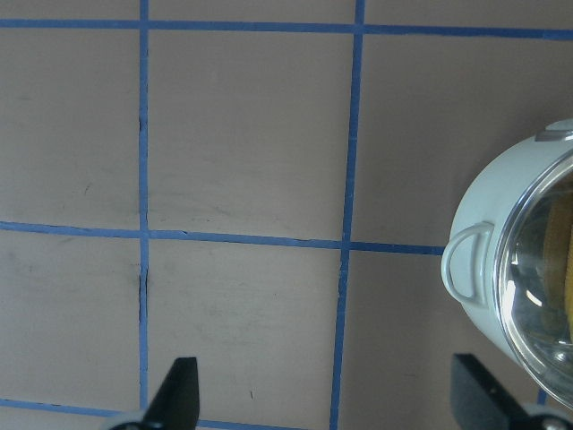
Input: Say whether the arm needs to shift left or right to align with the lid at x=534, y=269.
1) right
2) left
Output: 1
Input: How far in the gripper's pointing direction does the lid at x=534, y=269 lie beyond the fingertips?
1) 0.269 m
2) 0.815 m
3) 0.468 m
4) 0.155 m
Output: 1
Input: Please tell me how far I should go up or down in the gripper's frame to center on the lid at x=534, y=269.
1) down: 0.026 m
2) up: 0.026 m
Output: 1
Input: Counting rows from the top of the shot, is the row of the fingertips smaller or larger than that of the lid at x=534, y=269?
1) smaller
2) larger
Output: 2
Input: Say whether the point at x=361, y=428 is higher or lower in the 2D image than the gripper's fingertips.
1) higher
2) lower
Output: 2
